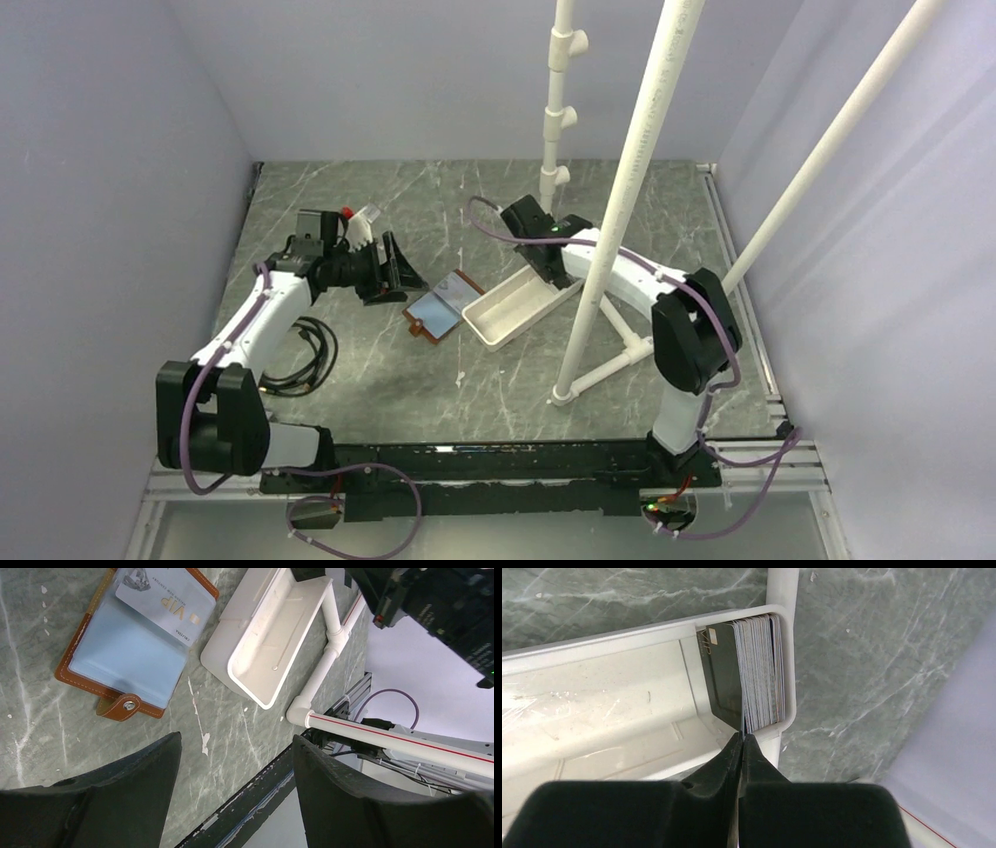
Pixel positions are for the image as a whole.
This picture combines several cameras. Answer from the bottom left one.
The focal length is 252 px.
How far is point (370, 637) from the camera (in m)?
0.759
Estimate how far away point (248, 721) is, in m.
0.396
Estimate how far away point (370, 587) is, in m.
0.287
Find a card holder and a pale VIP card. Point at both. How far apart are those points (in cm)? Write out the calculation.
Card holder: at (116, 655), depth ≈ 21.7 cm
Pale VIP card: at (169, 603), depth ≈ 23.8 cm
Gap in the image plane ≈ 6.7 cm
Depth gap = 23.8 − 21.7 = 2.1 cm
Distance = √(gap in the image plane² + depth gap²) = √(6.7² + 2.1²) = 7.0 cm
